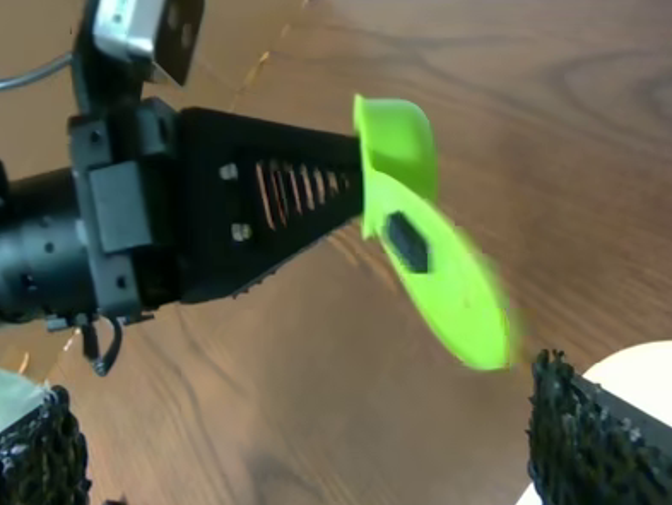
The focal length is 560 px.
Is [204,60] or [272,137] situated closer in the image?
[272,137]

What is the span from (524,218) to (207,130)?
0.359 meters

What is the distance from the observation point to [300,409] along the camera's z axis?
1.765 ft

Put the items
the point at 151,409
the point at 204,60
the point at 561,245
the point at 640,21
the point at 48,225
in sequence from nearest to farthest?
the point at 48,225
the point at 561,245
the point at 640,21
the point at 151,409
the point at 204,60

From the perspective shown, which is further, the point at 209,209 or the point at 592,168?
the point at 592,168

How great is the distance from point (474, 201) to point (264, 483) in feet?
1.075

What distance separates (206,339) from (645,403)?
48.9 centimetres

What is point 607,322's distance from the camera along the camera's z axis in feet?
1.329

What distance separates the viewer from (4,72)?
2.298 feet

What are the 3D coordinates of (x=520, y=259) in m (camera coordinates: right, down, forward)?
(0.149, 0.005, 0.467)

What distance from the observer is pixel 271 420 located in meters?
0.555

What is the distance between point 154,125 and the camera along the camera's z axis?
16.6cm

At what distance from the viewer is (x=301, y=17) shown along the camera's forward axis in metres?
0.891

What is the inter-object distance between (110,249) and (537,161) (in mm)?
423

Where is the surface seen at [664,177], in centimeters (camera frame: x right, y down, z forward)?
(23.9, -5.6, 42.5)

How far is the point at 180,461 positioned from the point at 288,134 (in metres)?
0.523

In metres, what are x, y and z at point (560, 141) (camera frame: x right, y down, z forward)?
(0.192, -0.096, 0.493)

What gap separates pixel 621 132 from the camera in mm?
462

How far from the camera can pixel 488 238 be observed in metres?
0.494

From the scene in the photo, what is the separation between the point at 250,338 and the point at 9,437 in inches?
21.85

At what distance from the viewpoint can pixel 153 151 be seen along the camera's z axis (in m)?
0.166

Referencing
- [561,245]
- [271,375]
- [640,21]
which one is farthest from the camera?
[271,375]
